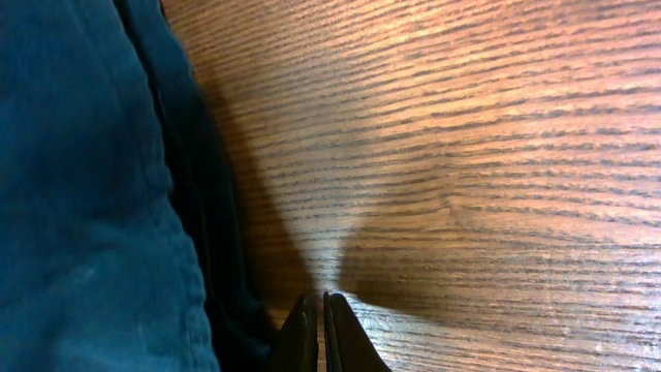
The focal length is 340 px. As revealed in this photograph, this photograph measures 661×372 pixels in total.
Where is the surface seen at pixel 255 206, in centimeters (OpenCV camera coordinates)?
(-2.4, 0.7, 11.2)

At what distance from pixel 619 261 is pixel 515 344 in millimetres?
32

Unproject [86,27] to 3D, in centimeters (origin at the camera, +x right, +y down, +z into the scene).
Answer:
(-7.1, -4.6, 9.7)

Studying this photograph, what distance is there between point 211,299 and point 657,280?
12.3 centimetres

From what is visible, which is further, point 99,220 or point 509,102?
point 99,220

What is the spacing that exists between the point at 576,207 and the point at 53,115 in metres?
0.137

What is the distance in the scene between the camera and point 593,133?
7.2 centimetres

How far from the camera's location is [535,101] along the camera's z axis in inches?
2.99

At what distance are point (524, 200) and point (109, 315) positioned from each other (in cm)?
12.2

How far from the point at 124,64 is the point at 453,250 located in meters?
0.114

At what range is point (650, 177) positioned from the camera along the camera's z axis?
0.229ft

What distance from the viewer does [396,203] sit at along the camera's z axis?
9.3cm

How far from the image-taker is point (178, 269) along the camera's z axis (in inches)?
4.41

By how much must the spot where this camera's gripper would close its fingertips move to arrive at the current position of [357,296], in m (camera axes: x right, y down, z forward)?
(0.009, -0.001, 0.007)

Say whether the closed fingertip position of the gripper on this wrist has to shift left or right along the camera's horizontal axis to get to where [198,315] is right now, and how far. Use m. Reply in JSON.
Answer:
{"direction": "left", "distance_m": 0.044}

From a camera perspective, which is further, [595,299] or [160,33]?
[160,33]

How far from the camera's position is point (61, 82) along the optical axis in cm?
9.4

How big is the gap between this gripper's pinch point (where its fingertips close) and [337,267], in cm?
1.3

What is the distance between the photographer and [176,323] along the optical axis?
11.0 cm

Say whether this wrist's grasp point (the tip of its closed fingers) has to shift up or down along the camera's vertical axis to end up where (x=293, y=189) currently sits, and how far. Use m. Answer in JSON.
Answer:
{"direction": "up", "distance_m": 0.033}

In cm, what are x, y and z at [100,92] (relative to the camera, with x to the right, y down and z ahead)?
(-6.9, -2.8, 10.1)

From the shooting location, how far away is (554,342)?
82mm

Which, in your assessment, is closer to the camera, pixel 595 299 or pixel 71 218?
pixel 595 299

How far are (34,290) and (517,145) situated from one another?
138 millimetres

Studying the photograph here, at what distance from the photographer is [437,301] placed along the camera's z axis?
92mm
